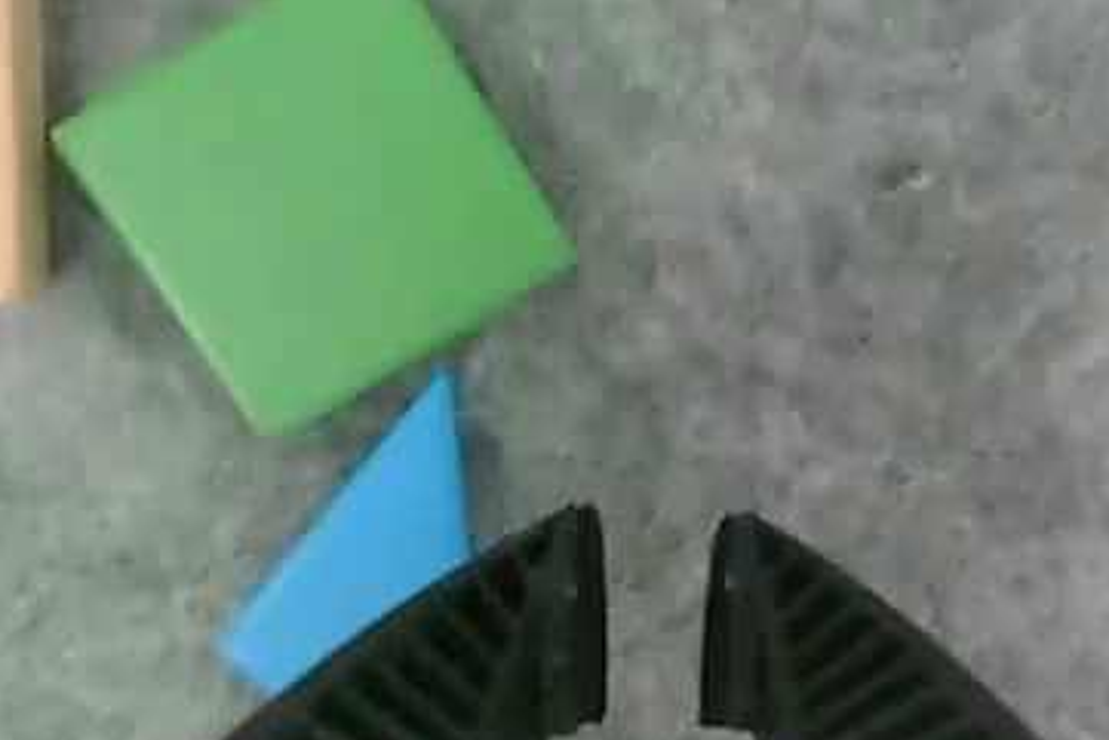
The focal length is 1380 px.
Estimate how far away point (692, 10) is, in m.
0.142
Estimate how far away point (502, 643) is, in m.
0.112
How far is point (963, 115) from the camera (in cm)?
14.7
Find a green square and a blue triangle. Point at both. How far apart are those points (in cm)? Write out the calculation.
Green square: pixel (314, 182), depth ≈ 13.1 cm
Blue triangle: pixel (364, 538), depth ≈ 13.3 cm
Offset in the image plane ≈ 3.4 cm
Depth offset = 13.3 − 13.1 = 0.2 cm
Total distance = √(offset in the image plane² + depth offset²) = √(3.4² + 0.2²) = 3.4 cm
